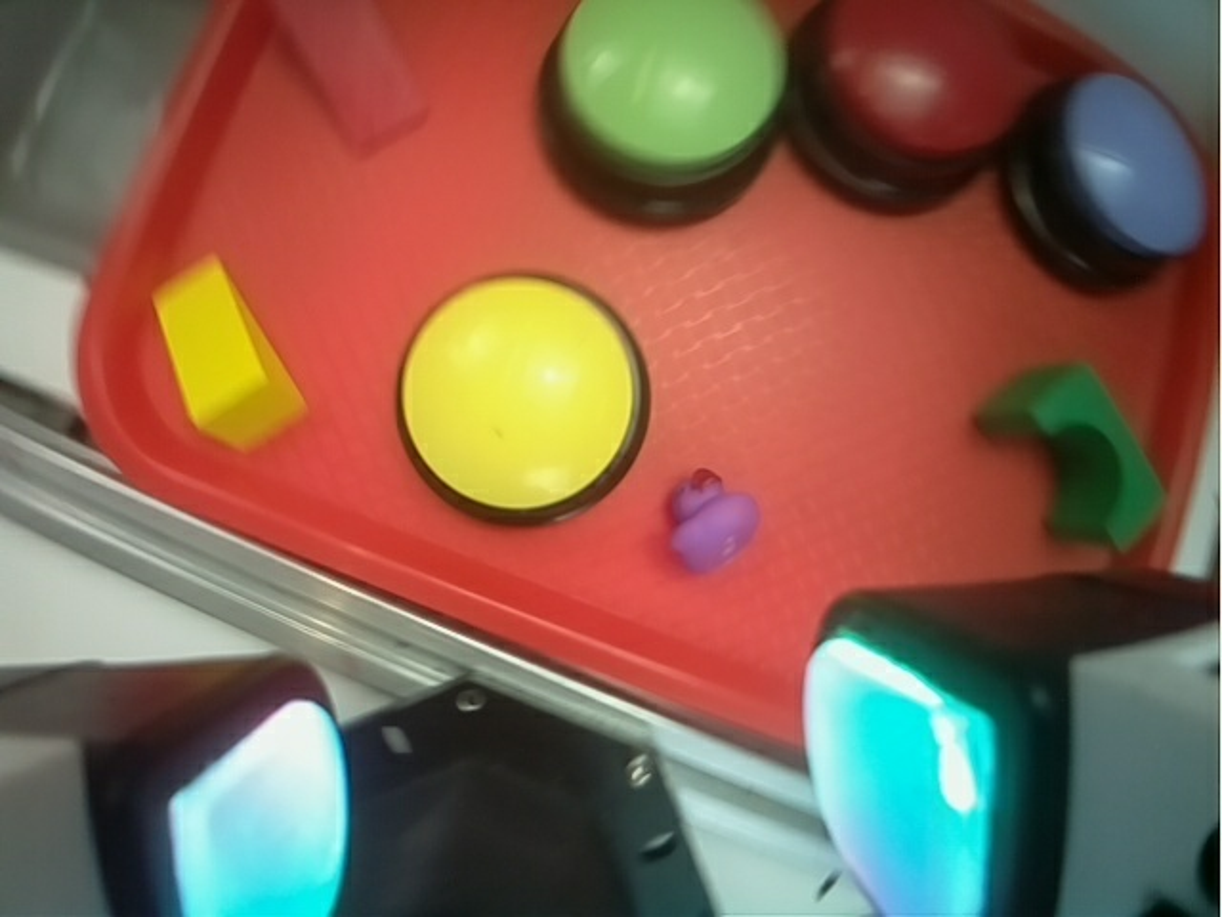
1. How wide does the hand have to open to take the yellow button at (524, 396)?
7.5 centimetres
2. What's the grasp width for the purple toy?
2.9 centimetres
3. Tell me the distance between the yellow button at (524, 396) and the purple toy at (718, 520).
7.6 centimetres
